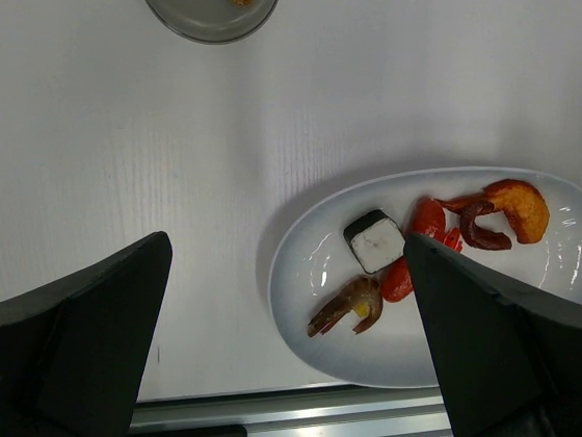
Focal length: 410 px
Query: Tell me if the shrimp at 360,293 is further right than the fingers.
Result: Yes
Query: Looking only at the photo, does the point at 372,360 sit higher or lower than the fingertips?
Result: Lower
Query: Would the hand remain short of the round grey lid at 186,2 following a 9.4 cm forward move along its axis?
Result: Yes
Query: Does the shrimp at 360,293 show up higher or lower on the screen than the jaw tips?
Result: Lower
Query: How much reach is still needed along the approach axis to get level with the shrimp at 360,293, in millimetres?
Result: 77 mm
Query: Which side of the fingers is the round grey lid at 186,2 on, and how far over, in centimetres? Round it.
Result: Left 8 cm
